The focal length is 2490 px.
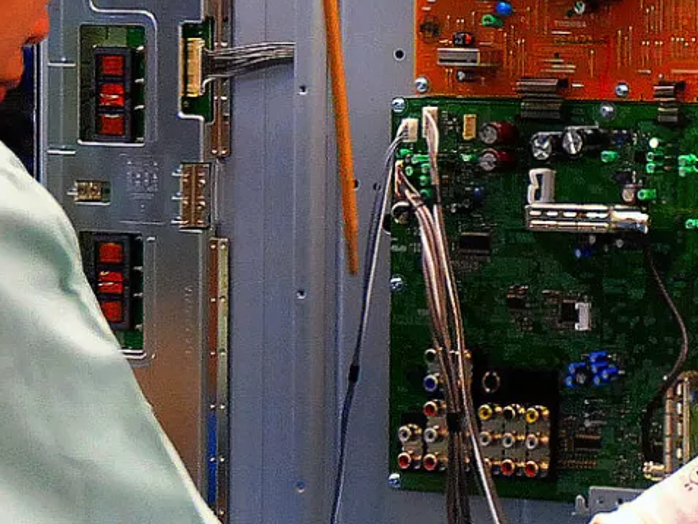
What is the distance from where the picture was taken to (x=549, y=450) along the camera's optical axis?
4268 millimetres

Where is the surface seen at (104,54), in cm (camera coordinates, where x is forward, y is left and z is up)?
(464, 44, 37)

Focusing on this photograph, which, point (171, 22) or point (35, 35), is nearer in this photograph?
point (35, 35)

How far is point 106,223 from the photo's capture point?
4659mm

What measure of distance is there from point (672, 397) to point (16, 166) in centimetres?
215

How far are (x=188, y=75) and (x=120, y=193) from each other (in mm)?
258

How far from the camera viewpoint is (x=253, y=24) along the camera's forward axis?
14.9 ft

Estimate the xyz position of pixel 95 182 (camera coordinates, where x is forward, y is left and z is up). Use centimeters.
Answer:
(466, 45, 14)

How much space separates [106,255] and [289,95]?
1.50 feet

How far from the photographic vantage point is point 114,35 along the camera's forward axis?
4.63 metres

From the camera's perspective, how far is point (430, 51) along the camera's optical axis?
4.33 m

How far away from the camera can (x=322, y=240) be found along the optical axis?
4.52 m

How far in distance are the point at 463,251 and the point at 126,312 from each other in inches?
27.7

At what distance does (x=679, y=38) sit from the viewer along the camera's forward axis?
162 inches

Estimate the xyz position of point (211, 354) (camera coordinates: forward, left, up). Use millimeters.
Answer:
(4632, 247, -170)

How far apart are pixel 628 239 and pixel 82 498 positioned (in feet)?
7.18

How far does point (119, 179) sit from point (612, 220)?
0.99 meters

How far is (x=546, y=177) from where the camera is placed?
4.23 m

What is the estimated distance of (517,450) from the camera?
4291 millimetres
